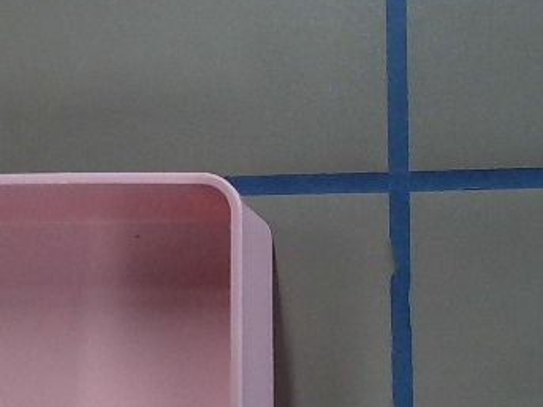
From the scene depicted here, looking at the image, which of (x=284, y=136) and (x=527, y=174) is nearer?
(x=527, y=174)

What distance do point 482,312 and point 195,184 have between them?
162 millimetres

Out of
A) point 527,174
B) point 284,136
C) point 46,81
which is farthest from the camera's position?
point 46,81

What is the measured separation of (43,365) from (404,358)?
18.3 centimetres

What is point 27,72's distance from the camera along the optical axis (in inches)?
15.74

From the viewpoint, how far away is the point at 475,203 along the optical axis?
354 mm

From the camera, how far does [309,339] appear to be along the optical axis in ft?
1.194

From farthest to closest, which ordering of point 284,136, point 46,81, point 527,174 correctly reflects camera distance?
point 46,81, point 284,136, point 527,174

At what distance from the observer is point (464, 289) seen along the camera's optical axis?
0.352 m

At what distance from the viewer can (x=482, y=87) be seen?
0.356 metres

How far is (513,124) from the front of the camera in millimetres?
353

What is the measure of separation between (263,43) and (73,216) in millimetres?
129

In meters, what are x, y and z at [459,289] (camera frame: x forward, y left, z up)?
(0.352, -0.092, -0.042)

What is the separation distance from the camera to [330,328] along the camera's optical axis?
363 mm

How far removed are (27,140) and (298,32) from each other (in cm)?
15.2

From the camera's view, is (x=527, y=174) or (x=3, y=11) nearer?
(x=527, y=174)

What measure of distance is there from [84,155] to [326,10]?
146 mm

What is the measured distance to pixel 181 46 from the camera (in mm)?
386

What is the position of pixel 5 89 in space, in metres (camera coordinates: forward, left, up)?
(0.401, 0.139, 0.060)

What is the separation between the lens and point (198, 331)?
373mm

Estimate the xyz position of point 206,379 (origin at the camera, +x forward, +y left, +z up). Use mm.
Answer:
(370, 32, -88)

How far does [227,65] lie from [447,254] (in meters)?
0.147

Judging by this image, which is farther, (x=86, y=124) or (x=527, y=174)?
(x=86, y=124)
